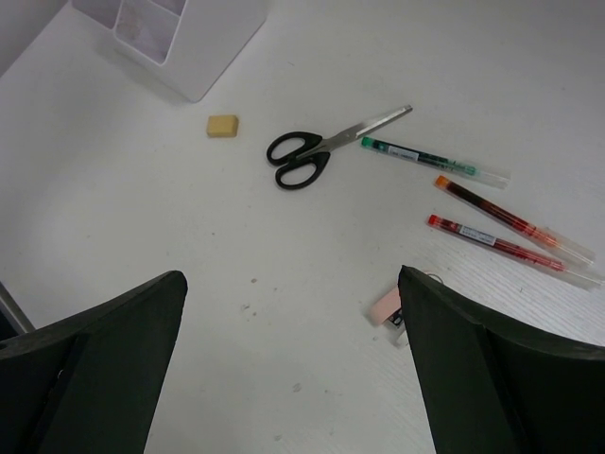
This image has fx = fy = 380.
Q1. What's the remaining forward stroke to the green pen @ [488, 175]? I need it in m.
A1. About 0.177 m, forward only.

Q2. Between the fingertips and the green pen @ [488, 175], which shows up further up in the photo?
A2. In the photo, the green pen @ [488, 175] appears further up.

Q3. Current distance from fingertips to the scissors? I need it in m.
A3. Around 0.260 m, I'd say.

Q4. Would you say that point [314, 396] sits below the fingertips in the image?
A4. Yes.

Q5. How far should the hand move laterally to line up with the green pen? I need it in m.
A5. Estimate: 0.176 m to the right.

